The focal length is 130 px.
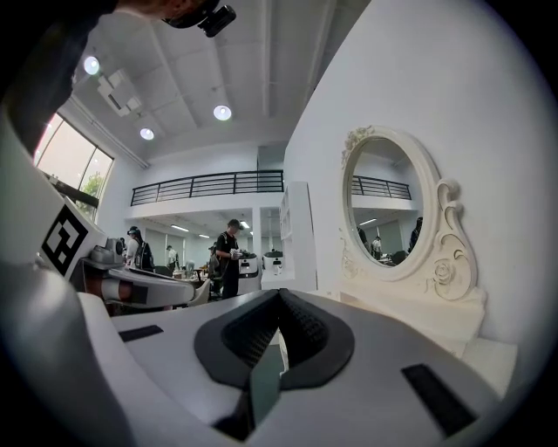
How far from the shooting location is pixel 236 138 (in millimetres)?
4135

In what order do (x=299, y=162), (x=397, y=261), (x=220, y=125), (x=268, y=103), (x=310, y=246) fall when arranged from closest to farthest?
(x=397, y=261), (x=310, y=246), (x=299, y=162), (x=268, y=103), (x=220, y=125)

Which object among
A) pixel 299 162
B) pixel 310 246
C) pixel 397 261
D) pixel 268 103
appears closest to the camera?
pixel 397 261

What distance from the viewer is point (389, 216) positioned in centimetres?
44.4

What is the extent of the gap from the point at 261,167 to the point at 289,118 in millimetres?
2088

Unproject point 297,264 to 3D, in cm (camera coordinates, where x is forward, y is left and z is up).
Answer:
(134.2, -18.4, -41.3)

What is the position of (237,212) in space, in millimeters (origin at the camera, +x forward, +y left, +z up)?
(3776, 1254, 354)

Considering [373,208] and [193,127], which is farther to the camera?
[193,127]

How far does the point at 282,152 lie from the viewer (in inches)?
175.93

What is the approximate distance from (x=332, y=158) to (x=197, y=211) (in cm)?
388.3

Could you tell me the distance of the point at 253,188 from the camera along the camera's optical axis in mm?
3728

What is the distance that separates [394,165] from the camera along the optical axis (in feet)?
1.258

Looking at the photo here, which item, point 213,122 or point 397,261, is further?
point 213,122

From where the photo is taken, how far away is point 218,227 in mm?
4893

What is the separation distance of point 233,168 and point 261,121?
1.975 meters

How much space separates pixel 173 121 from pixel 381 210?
6.330 meters

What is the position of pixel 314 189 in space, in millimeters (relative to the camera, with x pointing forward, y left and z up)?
(1345, -361, 376)

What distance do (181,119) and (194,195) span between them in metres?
2.982

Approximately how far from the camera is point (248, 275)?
7.978 feet

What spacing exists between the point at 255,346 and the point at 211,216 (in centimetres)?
453.4

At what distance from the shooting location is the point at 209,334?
42 mm

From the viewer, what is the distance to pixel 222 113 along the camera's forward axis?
309.4 centimetres

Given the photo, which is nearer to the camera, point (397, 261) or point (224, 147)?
point (397, 261)
